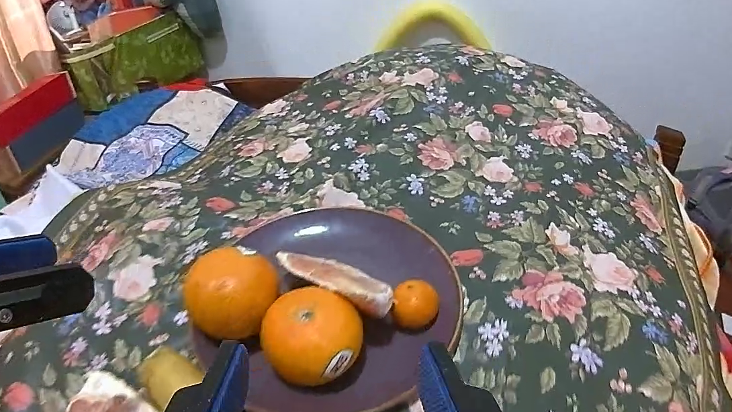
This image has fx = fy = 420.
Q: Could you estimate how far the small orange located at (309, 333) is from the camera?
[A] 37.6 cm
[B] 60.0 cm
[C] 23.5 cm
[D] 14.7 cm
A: C
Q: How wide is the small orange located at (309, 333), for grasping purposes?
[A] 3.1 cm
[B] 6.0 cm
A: B
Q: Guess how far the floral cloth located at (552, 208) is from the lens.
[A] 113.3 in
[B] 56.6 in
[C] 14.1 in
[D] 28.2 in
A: C
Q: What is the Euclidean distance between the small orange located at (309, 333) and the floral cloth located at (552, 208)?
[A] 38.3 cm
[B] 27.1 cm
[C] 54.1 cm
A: B
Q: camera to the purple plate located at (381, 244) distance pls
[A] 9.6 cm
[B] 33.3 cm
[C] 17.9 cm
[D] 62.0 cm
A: B
